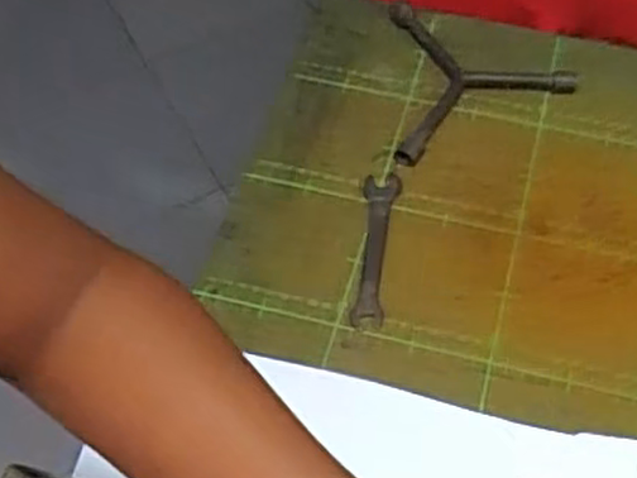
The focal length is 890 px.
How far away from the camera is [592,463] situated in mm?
521

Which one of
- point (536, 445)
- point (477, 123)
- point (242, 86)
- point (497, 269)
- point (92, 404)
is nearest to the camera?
point (92, 404)

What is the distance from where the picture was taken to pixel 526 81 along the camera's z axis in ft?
2.21

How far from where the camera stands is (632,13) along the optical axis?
751 mm

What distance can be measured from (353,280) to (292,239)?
5.4cm

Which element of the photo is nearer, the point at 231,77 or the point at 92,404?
the point at 92,404

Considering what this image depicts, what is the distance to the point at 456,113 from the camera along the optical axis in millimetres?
672

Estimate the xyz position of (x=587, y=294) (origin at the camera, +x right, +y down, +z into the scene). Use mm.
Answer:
(180, 37, 582)

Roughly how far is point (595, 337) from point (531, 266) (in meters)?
0.07

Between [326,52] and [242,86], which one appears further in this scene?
[242,86]

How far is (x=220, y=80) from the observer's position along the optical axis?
1972mm

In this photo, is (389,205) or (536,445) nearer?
(536,445)

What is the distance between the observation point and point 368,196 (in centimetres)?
63.1

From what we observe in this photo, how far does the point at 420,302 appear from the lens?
1.906 feet

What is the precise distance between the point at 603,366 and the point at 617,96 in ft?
0.74

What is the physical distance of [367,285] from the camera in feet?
1.94

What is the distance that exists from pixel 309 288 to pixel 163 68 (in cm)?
150.6

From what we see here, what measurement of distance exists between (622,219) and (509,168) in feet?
0.29

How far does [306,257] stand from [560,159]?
0.20m

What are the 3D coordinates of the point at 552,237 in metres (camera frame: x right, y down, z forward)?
(0.163, -0.001, 0.606)

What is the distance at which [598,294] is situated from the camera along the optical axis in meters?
0.58

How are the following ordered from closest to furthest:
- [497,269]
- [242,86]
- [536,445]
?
[536,445] < [497,269] < [242,86]

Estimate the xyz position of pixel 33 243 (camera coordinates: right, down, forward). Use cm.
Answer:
(-11.9, 0.2, 38.0)
